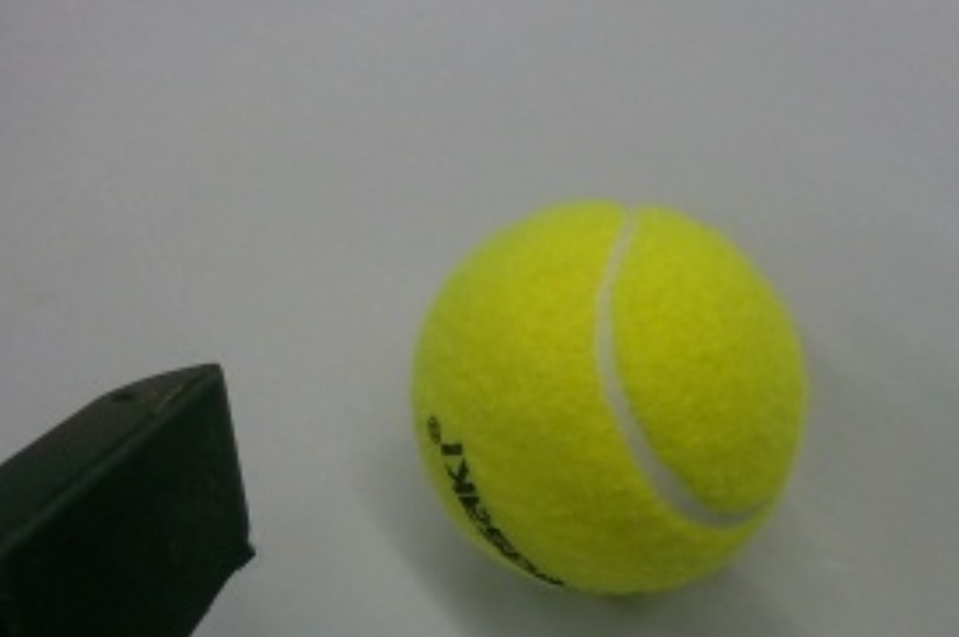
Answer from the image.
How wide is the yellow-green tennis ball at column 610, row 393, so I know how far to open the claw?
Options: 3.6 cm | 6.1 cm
6.1 cm
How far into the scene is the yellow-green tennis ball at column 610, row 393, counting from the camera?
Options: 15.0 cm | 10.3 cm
10.3 cm
